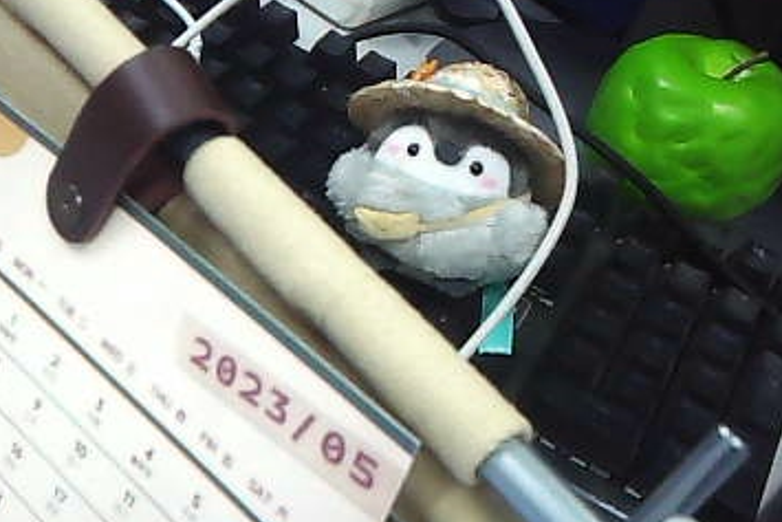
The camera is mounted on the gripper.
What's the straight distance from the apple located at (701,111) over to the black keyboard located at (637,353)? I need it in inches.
4.4
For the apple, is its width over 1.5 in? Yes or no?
yes
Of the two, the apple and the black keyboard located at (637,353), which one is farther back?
apple
